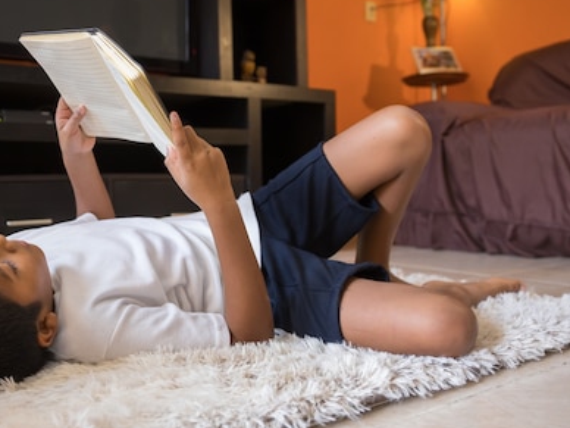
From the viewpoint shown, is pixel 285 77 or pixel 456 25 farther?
pixel 456 25

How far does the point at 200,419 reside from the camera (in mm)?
552

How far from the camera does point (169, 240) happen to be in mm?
850

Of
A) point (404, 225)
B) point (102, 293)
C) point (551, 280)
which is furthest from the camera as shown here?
point (404, 225)

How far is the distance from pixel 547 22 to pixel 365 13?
83cm

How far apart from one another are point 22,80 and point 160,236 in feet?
3.32

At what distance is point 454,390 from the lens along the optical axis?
0.70 m

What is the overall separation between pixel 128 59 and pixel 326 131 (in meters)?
1.66

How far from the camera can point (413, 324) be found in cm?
76

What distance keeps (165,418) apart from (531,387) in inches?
16.6

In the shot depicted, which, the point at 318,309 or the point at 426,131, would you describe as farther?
the point at 426,131

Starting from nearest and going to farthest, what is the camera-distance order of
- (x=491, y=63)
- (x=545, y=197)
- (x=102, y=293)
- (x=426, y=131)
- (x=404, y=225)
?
(x=102, y=293) → (x=426, y=131) → (x=545, y=197) → (x=404, y=225) → (x=491, y=63)

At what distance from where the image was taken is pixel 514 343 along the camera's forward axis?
83 cm

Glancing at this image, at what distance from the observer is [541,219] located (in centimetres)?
186

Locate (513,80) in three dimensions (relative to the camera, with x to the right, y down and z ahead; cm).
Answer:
(92, -55, 258)

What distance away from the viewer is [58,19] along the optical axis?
187 centimetres

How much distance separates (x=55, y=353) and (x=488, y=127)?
165 centimetres

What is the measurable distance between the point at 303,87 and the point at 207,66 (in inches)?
13.9

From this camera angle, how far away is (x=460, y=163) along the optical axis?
6.81ft

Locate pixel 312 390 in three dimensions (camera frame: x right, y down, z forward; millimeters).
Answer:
(27, 181, 628)

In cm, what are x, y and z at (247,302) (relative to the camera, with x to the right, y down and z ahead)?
(-5, 11, 76)

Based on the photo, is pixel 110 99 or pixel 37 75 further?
pixel 37 75

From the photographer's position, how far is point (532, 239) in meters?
1.88
